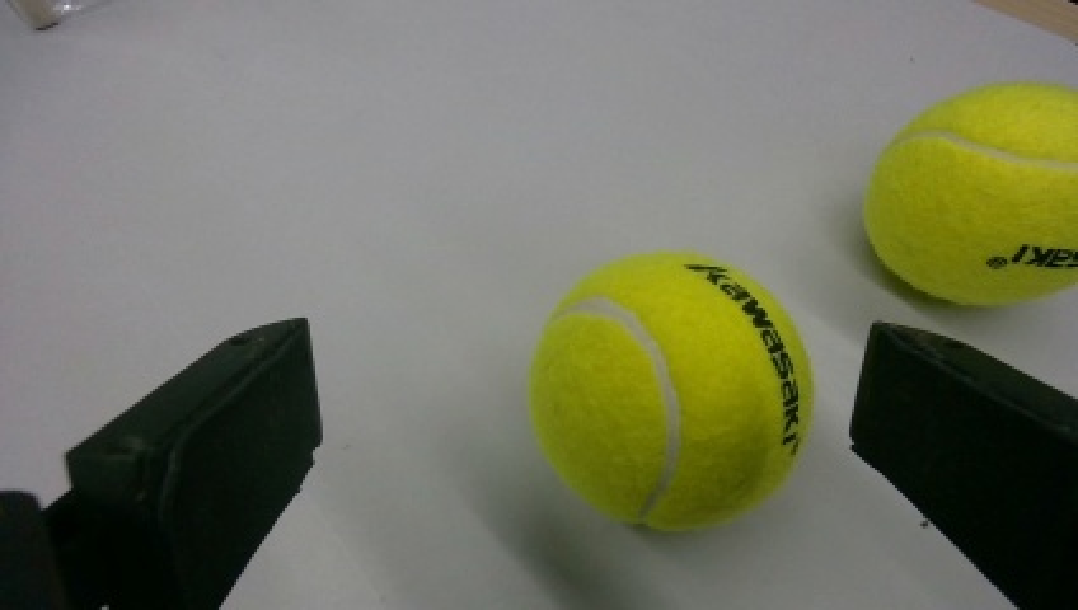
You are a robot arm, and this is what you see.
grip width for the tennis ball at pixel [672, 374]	6 centimeters
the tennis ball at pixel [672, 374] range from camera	11 centimeters
